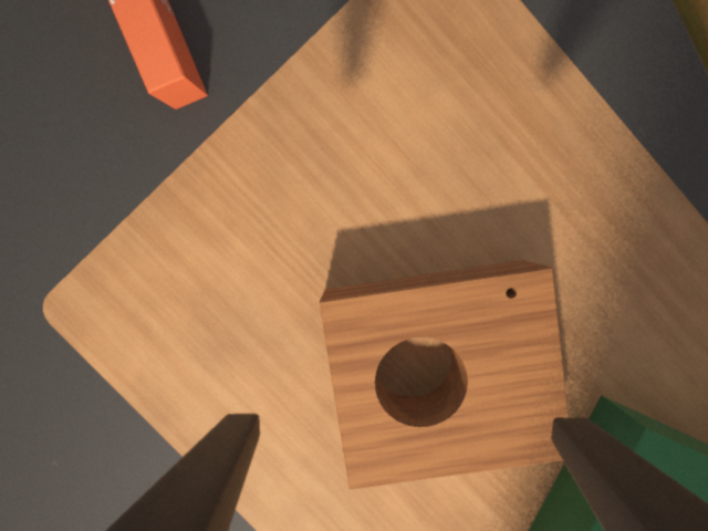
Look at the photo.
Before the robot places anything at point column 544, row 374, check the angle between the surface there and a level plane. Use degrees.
Roughly 0 deg
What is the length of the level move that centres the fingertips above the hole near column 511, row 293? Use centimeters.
Roughly 6cm
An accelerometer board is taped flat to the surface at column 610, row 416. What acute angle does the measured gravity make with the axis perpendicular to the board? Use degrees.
Roughly 90 deg
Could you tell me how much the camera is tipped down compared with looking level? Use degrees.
Roughly 84 deg
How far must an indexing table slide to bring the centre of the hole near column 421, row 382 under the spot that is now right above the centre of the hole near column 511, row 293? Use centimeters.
Roughly 5cm
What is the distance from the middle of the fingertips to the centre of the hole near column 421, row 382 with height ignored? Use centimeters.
Roughly 3cm
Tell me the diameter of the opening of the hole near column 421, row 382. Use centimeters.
Roughly 4cm
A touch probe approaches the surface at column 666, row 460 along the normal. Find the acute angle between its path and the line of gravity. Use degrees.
Roughly 0 deg
